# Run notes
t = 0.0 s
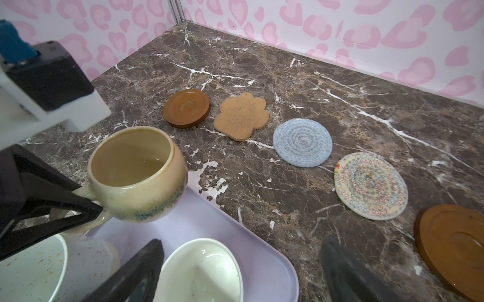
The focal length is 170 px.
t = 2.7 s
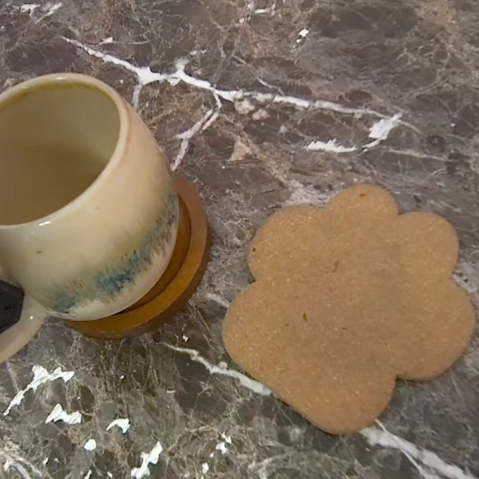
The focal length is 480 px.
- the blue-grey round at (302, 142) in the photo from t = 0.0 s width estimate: 110 millimeters
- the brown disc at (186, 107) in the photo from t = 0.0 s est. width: 110 millimeters
